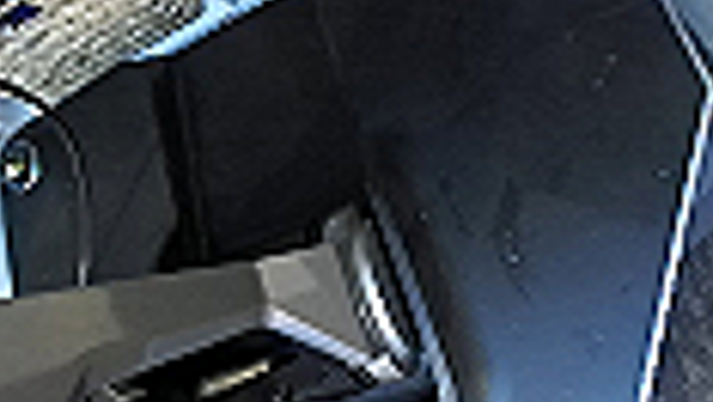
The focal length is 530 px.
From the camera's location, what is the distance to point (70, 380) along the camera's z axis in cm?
13.9

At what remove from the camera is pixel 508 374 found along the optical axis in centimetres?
37.5

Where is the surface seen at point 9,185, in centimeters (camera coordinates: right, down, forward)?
(-38.4, -1.7, 56.2)

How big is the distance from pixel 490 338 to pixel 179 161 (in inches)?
13.15

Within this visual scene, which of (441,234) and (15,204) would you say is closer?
(441,234)

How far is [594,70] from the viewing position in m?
0.391

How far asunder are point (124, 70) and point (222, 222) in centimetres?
19.7

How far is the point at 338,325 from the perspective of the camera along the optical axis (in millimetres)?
296

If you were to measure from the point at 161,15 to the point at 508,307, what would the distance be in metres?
0.561

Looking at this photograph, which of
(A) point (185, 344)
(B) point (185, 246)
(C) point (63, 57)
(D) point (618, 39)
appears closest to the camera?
(A) point (185, 344)

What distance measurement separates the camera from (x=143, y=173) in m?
0.514

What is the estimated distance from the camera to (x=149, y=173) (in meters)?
0.511

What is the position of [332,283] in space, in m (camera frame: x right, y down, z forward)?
(-0.014, 0.048, 0.308)

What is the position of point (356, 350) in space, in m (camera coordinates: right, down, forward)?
(0.000, 0.085, 0.301)

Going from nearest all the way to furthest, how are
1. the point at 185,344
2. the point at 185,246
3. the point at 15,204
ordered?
the point at 185,344
the point at 185,246
the point at 15,204

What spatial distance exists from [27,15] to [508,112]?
1.841ft

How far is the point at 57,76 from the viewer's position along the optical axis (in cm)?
71.3

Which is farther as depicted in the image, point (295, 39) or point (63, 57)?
point (63, 57)

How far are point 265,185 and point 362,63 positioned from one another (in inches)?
5.63

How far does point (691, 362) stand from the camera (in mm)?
632

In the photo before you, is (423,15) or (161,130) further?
(161,130)

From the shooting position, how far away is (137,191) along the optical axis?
0.512 metres

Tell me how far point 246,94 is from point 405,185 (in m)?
0.207
